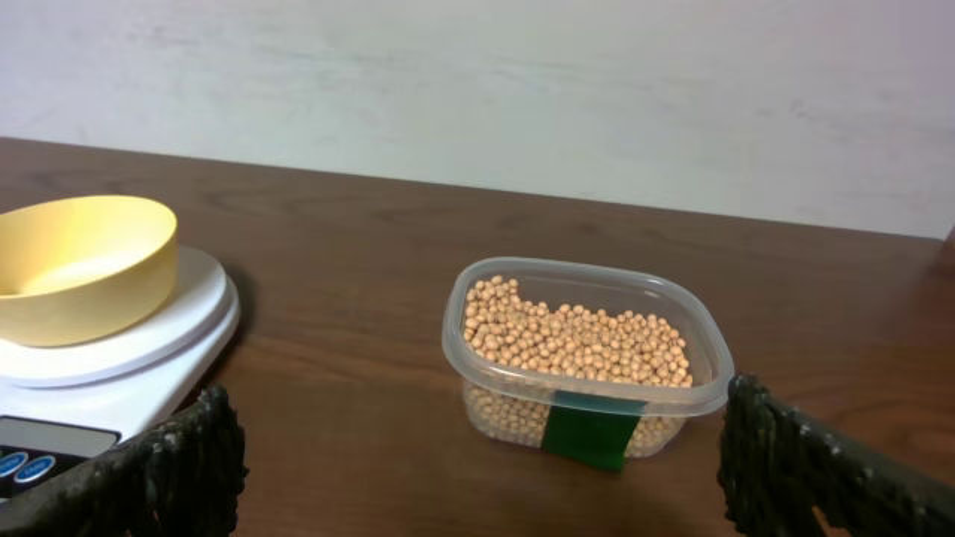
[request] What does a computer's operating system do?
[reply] It manages the computer's hardware and lets other programs run on it.
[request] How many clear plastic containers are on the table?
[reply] There is one clear plastic container on the table.
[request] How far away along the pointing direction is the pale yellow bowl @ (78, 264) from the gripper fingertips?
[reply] about 0.230 metres
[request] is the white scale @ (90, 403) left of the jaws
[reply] yes
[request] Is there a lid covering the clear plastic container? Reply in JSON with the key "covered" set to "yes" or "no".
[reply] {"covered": "no"}
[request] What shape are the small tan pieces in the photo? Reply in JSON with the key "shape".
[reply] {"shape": "round"}
